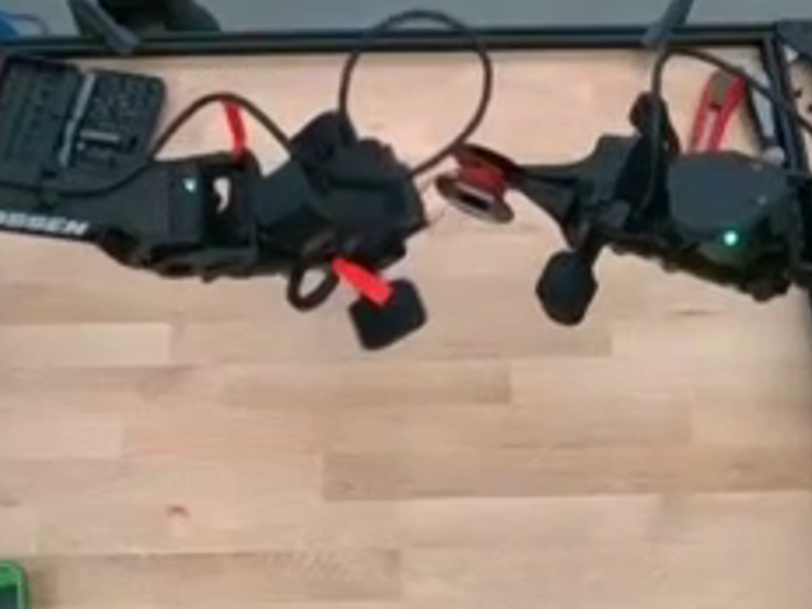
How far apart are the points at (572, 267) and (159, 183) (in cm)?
30.0
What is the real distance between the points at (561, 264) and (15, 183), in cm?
38.3
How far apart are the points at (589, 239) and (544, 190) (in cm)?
5.5
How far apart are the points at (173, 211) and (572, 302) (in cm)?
29.3
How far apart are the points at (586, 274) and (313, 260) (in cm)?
20.1
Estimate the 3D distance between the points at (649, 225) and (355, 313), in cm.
23.4
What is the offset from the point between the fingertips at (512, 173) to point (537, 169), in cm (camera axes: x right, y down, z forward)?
1.7, -0.2, -1.7
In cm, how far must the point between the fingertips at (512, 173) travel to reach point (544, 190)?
4.0
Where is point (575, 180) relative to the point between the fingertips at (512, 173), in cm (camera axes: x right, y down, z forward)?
4.4, 0.6, -3.5
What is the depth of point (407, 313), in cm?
84.3
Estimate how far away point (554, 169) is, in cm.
87.1
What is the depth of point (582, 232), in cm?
84.0
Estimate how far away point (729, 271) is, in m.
0.784
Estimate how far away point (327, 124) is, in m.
0.890
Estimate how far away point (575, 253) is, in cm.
81.1
